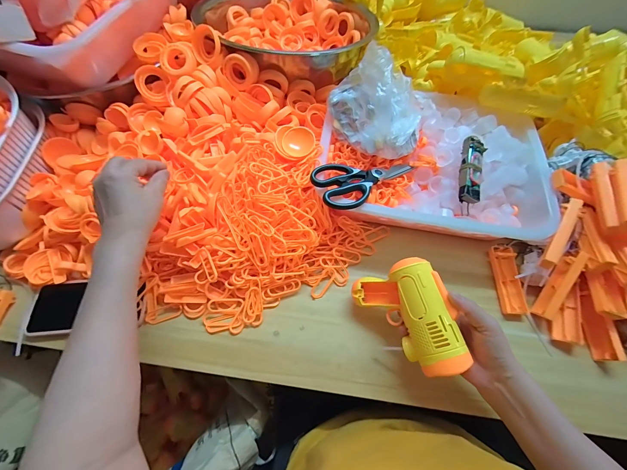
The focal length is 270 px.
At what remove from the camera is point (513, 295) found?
1.379 ft

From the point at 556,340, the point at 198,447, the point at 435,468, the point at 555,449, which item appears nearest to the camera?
the point at 435,468

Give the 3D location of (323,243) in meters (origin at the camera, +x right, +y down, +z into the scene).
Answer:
(0.017, 0.015, 0.442)

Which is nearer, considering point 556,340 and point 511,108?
point 556,340

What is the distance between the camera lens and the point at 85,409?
0.225 m

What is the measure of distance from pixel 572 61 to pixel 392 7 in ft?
1.393

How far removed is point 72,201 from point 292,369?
422 millimetres

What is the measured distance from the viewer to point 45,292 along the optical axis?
16.92 inches

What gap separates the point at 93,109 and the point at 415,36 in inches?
28.32

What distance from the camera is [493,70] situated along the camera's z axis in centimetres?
47.0

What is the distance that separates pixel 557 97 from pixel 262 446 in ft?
2.677

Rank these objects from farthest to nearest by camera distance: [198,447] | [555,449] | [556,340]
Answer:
[198,447]
[556,340]
[555,449]

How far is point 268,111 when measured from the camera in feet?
1.571

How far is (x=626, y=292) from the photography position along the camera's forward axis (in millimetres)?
373

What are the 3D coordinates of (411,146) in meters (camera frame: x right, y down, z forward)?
(0.166, -0.150, 0.453)

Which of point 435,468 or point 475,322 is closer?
point 435,468

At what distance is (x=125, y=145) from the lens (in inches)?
17.10

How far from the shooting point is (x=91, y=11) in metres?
0.433

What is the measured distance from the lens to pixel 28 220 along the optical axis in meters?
0.438

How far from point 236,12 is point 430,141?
1.801 feet

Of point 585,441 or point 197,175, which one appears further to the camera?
point 197,175

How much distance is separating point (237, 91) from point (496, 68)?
1.491 ft

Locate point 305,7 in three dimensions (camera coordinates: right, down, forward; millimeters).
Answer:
(-21, -574, 672)
